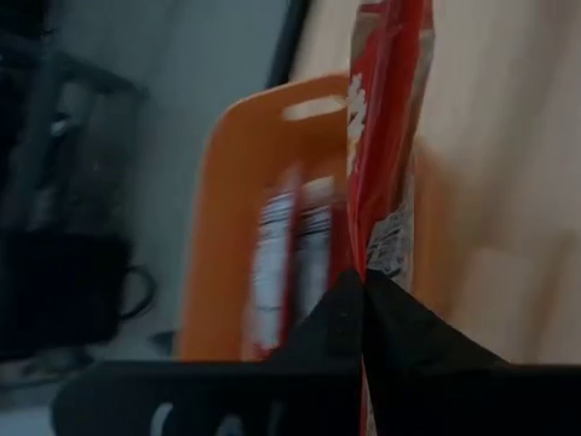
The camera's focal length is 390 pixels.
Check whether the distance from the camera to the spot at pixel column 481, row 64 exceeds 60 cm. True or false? False
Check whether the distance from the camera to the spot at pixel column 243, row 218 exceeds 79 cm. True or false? False
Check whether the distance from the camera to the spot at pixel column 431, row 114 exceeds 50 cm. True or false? False
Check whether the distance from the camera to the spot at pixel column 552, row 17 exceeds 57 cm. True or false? False
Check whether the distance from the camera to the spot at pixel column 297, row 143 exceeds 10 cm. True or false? True
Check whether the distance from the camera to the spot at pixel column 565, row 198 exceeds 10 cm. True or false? True
